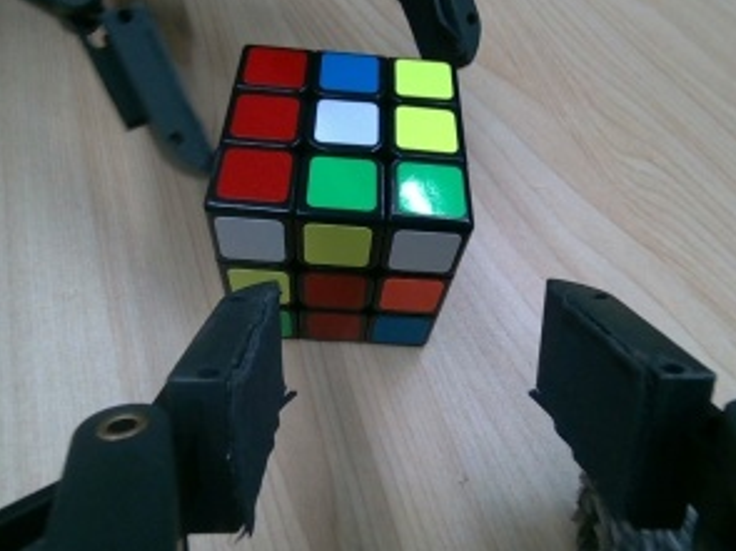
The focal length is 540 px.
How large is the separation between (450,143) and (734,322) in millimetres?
128

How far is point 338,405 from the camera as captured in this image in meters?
0.148

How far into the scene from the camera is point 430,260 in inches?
4.25

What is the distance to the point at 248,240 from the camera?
102mm

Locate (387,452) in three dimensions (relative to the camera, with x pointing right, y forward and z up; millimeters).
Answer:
(5, 142, -47)

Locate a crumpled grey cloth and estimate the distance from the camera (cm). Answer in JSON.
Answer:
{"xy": [600, 532], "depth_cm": 11.0}

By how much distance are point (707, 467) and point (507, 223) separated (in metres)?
0.130

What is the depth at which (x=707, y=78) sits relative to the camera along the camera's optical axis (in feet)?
0.806

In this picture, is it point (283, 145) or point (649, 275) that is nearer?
point (283, 145)

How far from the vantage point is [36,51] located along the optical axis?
0.215 m

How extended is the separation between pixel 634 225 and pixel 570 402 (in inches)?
5.09

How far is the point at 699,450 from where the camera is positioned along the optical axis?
67 mm

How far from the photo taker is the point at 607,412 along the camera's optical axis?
0.251ft

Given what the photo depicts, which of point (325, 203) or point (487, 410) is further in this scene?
point (487, 410)

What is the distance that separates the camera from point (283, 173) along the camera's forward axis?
9.9 centimetres

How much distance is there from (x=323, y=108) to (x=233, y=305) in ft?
0.168

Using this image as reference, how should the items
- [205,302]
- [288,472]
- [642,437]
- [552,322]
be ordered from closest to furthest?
[642,437]
[552,322]
[288,472]
[205,302]

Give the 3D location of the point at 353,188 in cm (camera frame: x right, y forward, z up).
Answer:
(-0.3, 9.9, 1.6)
